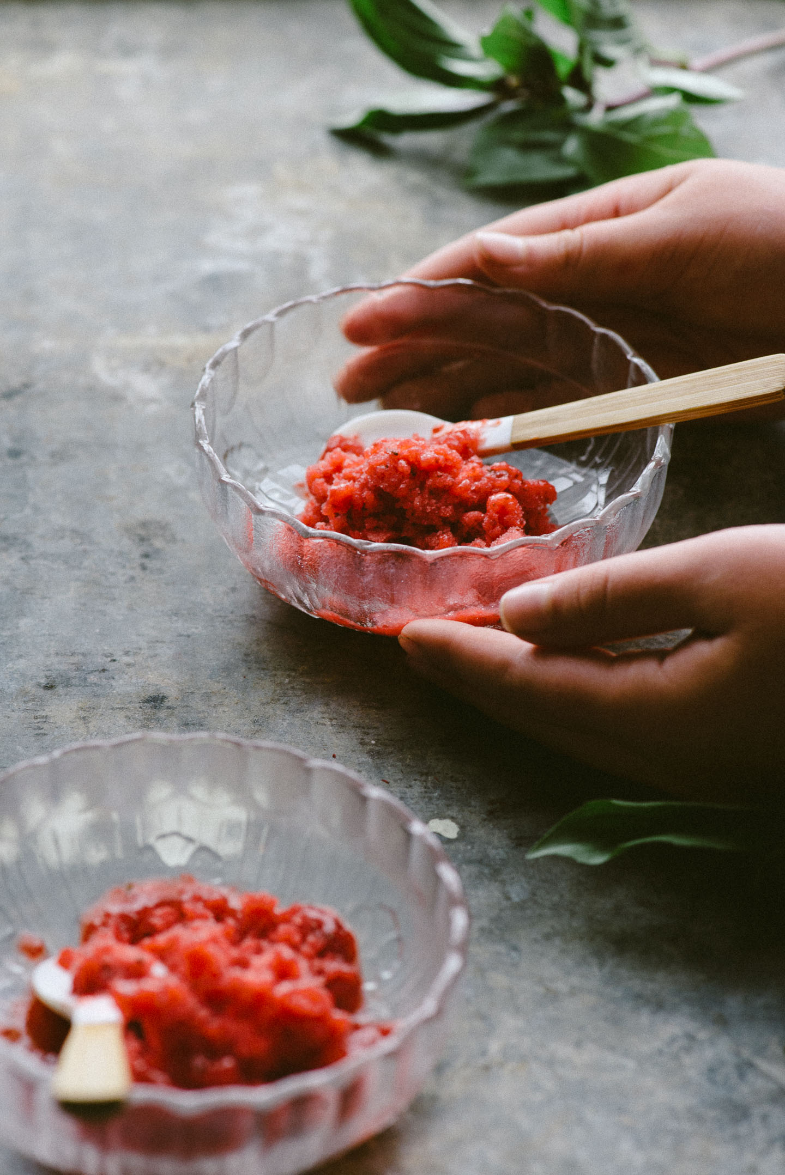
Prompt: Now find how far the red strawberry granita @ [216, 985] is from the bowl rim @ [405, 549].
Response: Around 13 cm.

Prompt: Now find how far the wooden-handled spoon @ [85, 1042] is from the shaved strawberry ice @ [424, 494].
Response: Around 18 cm.

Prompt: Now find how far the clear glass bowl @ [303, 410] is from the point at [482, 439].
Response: Around 7 cm.

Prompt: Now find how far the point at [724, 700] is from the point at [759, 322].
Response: Around 18 cm.

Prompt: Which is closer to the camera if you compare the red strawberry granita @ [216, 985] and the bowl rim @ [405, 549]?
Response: The red strawberry granita.

